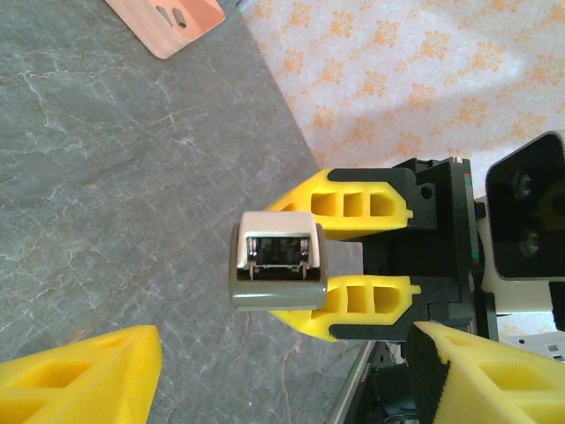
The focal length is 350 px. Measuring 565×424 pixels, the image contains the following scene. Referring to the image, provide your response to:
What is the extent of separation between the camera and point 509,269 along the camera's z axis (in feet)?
0.41

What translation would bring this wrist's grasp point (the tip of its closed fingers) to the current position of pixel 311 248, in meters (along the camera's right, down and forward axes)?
(0.008, -0.025, 0.003)

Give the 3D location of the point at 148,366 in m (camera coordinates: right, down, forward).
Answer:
(-0.033, 0.039, 0.087)

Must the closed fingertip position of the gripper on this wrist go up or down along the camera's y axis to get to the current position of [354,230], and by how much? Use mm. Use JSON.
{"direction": "up", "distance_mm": 27}

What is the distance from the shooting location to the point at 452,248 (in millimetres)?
147

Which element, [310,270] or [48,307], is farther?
[48,307]

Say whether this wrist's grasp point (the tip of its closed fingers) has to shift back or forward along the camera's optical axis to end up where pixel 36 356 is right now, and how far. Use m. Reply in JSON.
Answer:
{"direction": "back", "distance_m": 0.021}

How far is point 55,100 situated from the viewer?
0.880 ft

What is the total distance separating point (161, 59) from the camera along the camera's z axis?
1.344ft

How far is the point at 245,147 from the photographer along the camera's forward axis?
48.4cm

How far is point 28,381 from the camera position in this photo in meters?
0.07

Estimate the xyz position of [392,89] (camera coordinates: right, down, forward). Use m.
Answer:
(0.224, -0.242, 0.679)

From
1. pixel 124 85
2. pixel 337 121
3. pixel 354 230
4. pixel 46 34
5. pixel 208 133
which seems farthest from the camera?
pixel 337 121

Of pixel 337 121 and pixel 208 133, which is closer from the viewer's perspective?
pixel 208 133

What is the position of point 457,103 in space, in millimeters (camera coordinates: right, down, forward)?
(329, -200, 631)

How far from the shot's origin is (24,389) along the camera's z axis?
0.202ft

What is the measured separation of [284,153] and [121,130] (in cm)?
31.4

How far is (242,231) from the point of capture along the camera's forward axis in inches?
3.80

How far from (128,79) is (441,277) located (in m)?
0.34

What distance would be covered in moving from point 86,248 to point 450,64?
0.66m

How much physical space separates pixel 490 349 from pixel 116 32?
42.6cm

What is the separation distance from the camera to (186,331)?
0.27 metres

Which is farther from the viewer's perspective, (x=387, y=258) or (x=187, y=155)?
(x=187, y=155)

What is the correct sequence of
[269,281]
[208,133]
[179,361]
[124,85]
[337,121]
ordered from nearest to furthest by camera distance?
[269,281], [179,361], [124,85], [208,133], [337,121]

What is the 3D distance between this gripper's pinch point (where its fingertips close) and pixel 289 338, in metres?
0.30

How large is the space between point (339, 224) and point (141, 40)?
0.36 meters

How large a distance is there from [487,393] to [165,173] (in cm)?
31.6
